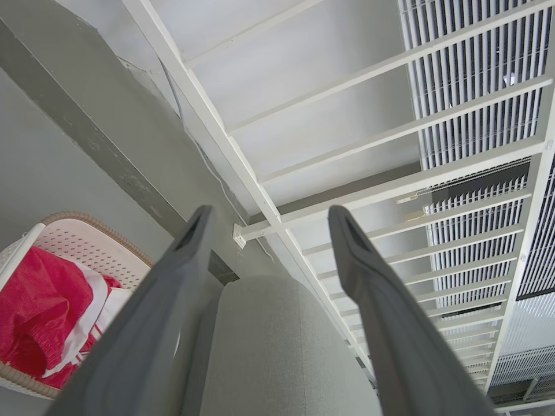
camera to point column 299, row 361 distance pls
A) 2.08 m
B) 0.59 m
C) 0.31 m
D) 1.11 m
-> B
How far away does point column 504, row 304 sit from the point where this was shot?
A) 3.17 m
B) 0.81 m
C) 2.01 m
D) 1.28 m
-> D
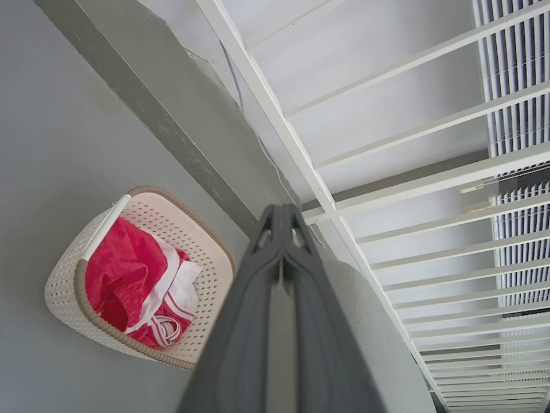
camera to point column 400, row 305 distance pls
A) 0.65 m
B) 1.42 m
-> B
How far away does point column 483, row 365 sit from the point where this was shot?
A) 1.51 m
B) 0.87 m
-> A
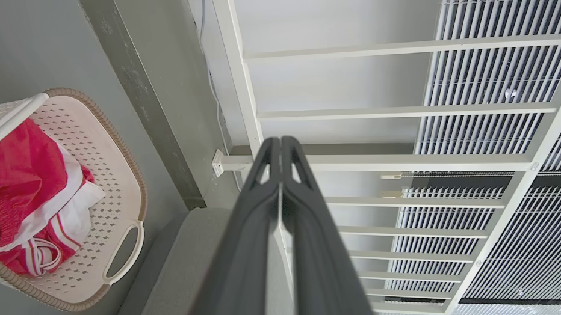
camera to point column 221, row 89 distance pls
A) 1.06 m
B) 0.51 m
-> A
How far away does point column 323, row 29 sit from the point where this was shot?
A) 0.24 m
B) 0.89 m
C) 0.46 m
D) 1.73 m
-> B
